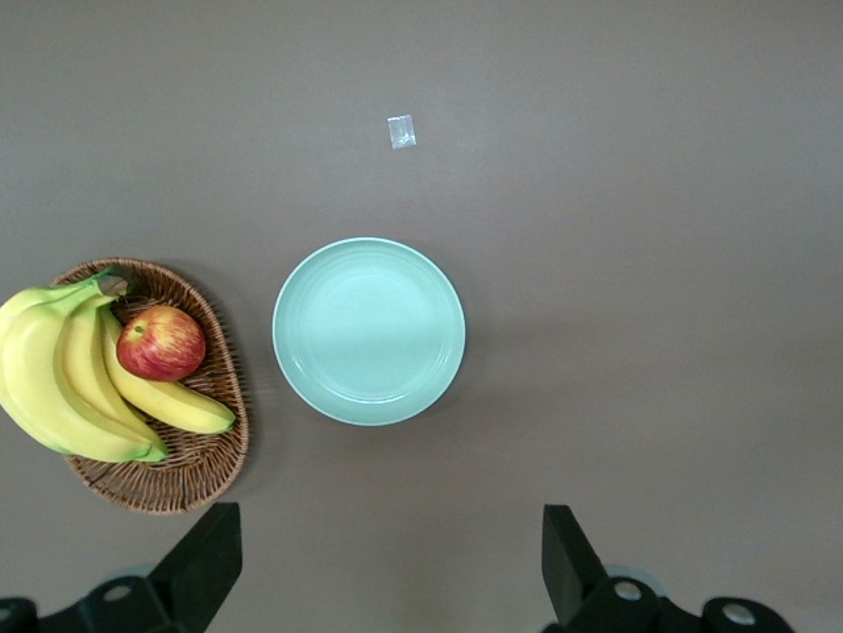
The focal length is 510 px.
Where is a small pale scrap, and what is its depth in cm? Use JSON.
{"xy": [402, 131], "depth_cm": 51.3}
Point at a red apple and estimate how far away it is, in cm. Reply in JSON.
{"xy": [161, 343], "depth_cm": 47.7}
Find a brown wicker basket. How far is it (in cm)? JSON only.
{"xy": [185, 475], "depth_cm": 56.6}
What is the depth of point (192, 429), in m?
0.520
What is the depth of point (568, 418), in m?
0.568
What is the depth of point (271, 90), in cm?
50.6
